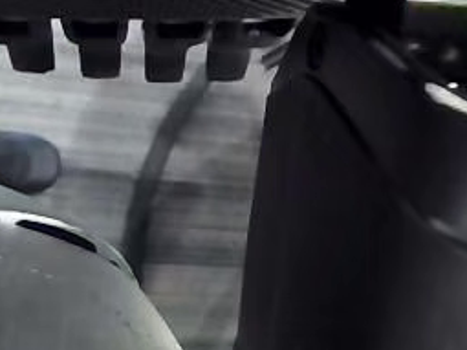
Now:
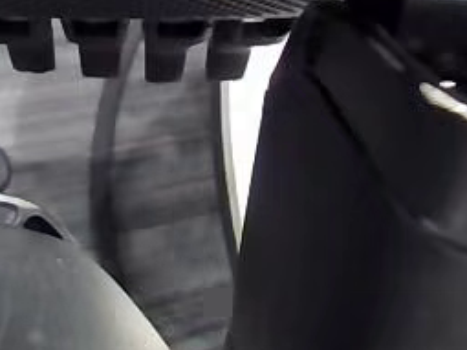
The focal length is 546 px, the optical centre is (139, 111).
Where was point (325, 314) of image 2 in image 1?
on the gripper
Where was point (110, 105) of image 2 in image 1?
[169, 132]
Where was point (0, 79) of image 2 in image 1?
[72, 82]
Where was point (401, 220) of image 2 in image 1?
on the gripper
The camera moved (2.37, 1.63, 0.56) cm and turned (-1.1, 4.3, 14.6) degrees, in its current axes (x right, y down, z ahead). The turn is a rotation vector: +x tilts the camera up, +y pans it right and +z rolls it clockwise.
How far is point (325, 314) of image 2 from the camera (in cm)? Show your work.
In image 1: it moves with the camera, so can't triangulate
Estimated depth ≈ 5.7 cm
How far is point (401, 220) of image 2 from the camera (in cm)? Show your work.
In image 1: it moves with the camera, so can't triangulate
Estimated depth ≈ 4.7 cm
